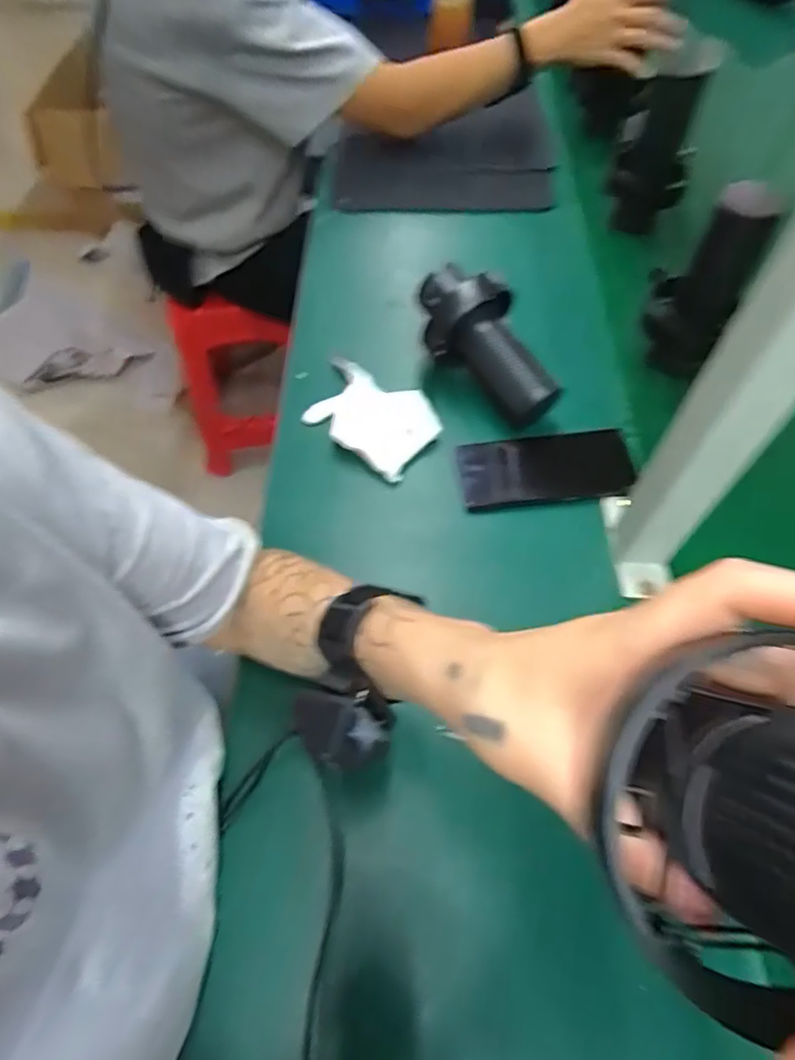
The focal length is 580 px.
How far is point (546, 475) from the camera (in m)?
0.53
